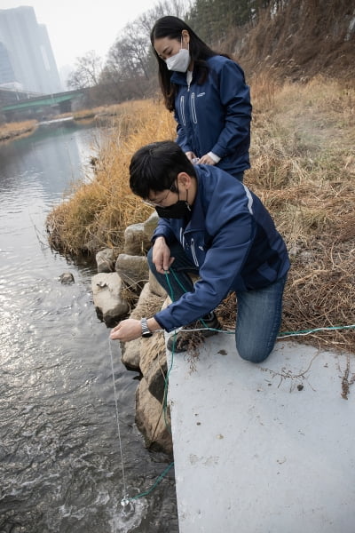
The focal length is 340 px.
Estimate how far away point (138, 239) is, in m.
3.635
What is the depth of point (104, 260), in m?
4.285
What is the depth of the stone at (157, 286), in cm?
290.4
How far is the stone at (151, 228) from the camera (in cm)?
331.3
